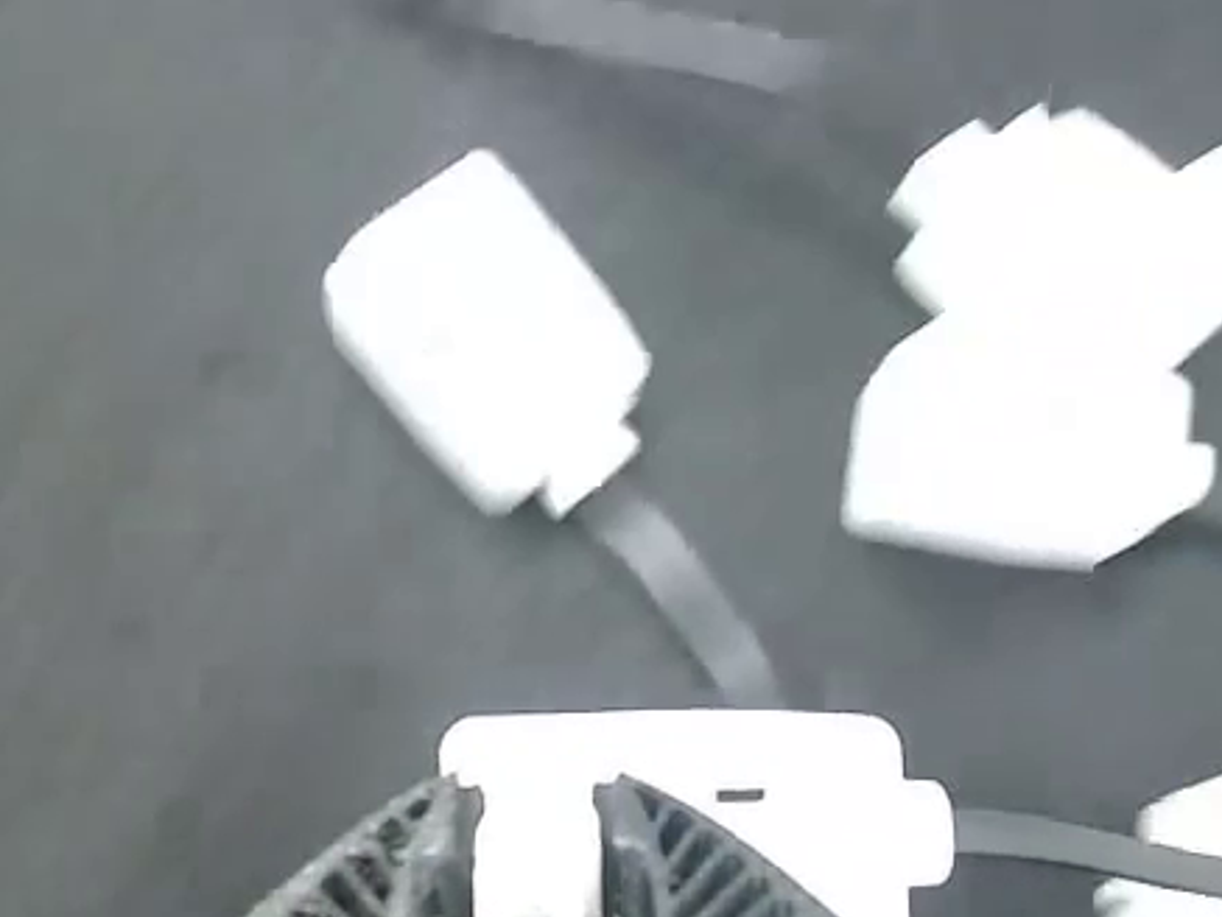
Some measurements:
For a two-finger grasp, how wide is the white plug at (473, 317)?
0.059 m
